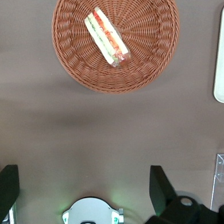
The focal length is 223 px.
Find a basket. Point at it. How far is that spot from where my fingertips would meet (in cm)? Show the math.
Where the fingertips would meet: pixel (86, 169), depth: about 16.3 cm
Basket: pixel (147, 66), depth: about 56.4 cm
Forward = object depth - fingertip depth = 56.4 - 16.3 = 40.1 cm
Right of the fingertips: about 12.5 cm
Down from the fingertips: about -13.2 cm
Distance = sqrt(forward^2 + right^2 + down^2) = sqrt(40.1^2 + 12.5^2 + (-13.2)^2) = 44.0 cm
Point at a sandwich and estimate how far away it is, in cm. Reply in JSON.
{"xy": [107, 36], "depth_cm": 47.8}
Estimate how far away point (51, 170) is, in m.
0.698
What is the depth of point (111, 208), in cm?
71.1
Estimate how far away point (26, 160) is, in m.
0.688
